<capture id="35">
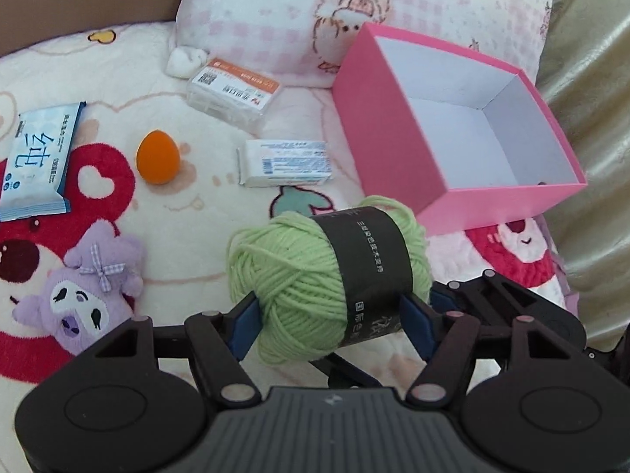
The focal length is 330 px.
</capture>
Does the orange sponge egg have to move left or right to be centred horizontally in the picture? right
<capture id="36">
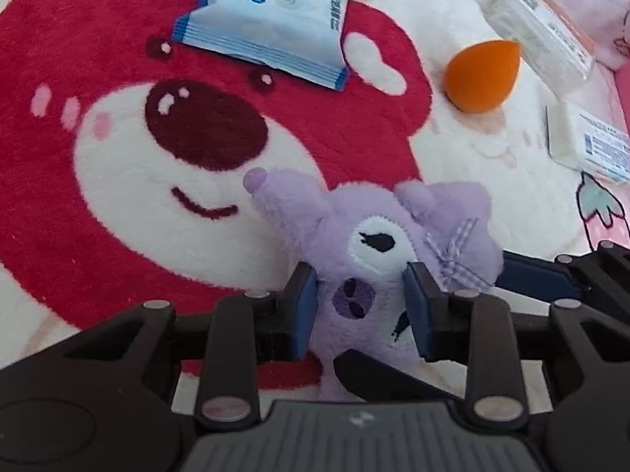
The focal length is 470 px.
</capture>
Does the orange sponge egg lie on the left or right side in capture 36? right
